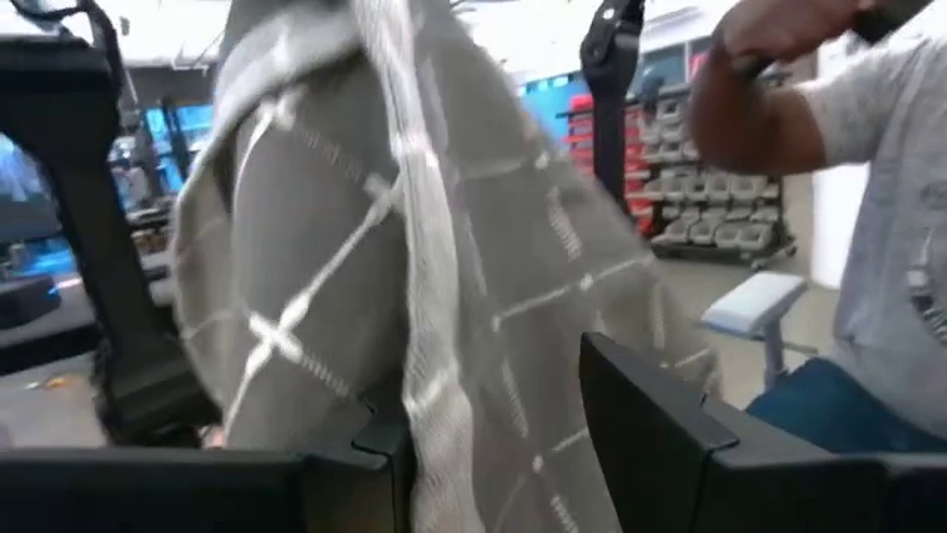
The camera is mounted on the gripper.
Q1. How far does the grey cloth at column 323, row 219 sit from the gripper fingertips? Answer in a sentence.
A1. Distance from the claw tips to the grey cloth at column 323, row 219 is estimated at 5 centimetres.

